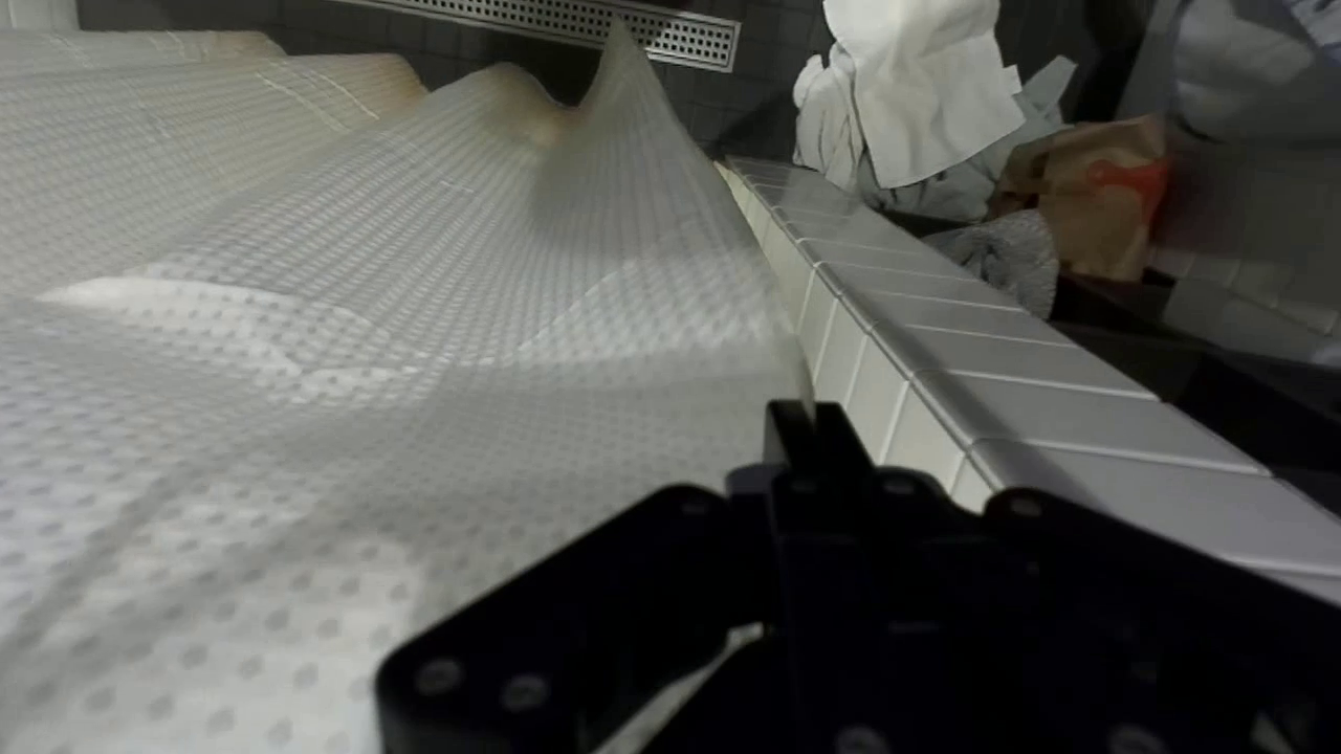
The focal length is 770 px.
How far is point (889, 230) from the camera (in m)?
0.78
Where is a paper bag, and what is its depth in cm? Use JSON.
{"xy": [1086, 174], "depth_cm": 98.8}
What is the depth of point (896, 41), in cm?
112.4
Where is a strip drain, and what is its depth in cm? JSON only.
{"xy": [682, 38], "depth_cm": 114.4}
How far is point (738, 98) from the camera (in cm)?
119.1
